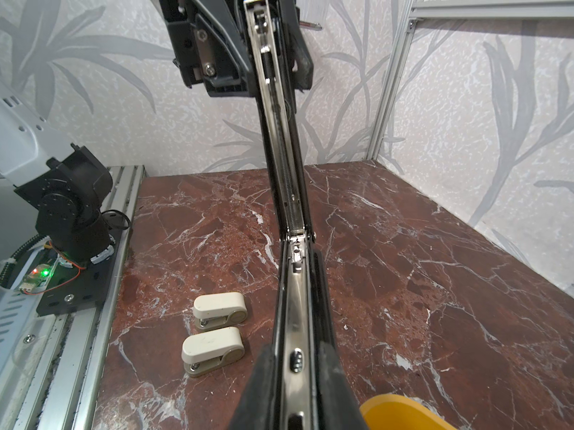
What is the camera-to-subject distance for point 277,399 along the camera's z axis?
0.208 ft

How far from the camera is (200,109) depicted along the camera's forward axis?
0.633 metres

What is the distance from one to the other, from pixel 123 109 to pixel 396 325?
0.700 meters

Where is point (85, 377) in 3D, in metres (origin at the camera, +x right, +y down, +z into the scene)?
(-0.216, 0.164, 0.265)

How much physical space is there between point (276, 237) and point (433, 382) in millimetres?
308

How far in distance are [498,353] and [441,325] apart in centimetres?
7.1

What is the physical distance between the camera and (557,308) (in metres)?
0.386

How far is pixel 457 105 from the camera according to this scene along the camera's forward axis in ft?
1.938

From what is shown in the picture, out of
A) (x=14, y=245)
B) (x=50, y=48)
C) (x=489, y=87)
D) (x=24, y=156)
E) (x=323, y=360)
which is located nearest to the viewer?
(x=323, y=360)

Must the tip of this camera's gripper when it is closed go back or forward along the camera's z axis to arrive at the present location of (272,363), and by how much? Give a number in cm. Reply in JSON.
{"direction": "back", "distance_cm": 2.0}

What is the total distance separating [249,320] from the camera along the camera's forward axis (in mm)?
332

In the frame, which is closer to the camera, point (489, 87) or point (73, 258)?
point (73, 258)

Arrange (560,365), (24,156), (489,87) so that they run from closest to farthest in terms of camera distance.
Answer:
(24,156) < (560,365) < (489,87)

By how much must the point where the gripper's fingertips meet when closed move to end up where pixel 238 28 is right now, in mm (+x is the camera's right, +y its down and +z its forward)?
(-32, -160, 59)

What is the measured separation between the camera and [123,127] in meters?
0.599

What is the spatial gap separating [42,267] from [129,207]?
0.561 feet

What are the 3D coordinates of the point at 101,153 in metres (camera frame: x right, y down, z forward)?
(-0.456, -0.142, 0.612)

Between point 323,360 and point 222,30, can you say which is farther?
point 222,30

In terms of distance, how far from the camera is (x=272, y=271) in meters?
0.402

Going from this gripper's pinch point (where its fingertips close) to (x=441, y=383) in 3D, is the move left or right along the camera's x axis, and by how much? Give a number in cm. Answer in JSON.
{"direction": "right", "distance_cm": 18.4}

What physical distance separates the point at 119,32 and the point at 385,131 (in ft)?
2.460

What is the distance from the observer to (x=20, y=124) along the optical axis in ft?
0.874

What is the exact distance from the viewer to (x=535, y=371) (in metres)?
0.304

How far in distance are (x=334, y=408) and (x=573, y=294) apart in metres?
0.647

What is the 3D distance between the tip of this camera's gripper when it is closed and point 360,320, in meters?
0.284

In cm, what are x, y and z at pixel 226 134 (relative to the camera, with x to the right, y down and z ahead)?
(-16.7, -20.9, 68.5)
